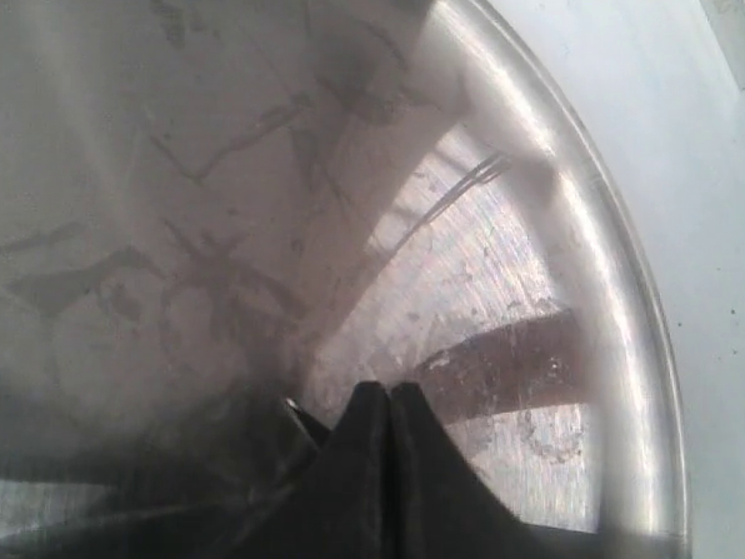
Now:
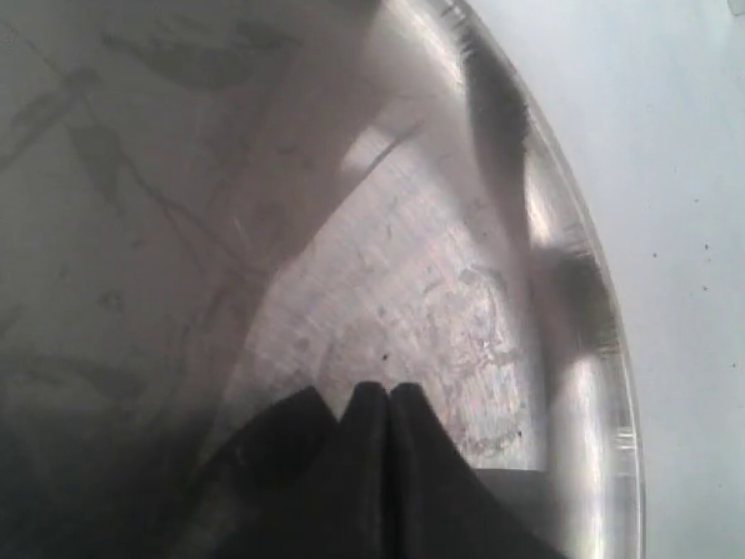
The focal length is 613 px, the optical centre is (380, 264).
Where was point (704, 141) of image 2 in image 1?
[721, 212]
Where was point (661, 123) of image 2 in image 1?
[676, 199]
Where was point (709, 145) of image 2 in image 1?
[726, 215]
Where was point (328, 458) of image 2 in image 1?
on the gripper
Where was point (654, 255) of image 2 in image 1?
[680, 323]
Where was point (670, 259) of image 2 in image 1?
[697, 326]
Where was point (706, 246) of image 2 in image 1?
[733, 311]
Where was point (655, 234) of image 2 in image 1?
[679, 303]
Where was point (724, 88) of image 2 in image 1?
[737, 160]
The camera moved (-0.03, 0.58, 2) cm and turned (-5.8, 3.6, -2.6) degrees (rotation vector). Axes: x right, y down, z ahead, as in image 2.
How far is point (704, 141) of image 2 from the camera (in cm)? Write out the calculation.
Match in image 1: (721, 212)
Lens distortion: small
Without the rotation = (721, 212) rotated by (5.8, -3.6, 2.6) degrees = (679, 166)
Shift in x = 679 - 704 = -25 px
Pixels from centre = 679 - 380 = 299 px
Depth = (focal length * move right - pixels from centre * move ahead) / shift = (613 * (-0.03) - 299 * 2) / (-25) = (-18.39 - 598) / (-25) = -616.39 / (-25) = 24.7 cm
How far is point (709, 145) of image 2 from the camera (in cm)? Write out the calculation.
Match in image 1: (726, 215)
Lens distortion: small
Without the rotation = (726, 215) rotated by (5.8, -3.6, 2.6) degrees = (684, 169)
Shift in x = 684 - 709 = -25 px
Pixels from centre = 684 - 380 = 304 px
Depth = (focal length * move right - pixels from centre * move ahead) / shift = (613 * (-0.03) - 304 * 2) / (-25) = (-18.39 - 608) / (-25) = -626.39 / (-25) = 25.1 cm
